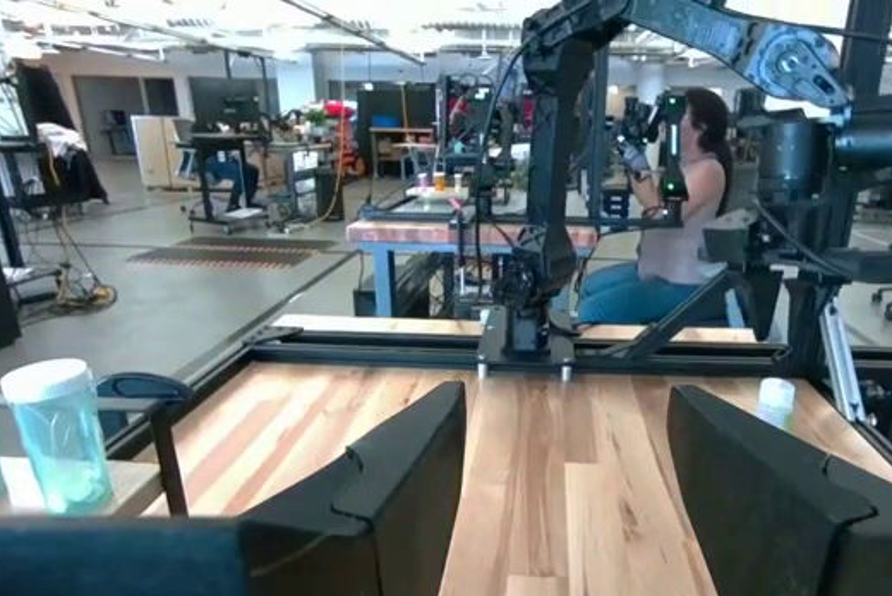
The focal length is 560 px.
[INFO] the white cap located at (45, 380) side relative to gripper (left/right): Left
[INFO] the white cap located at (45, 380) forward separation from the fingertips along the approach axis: 3.8 in
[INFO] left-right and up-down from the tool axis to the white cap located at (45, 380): Left: 7.9 in / down: 1.7 in
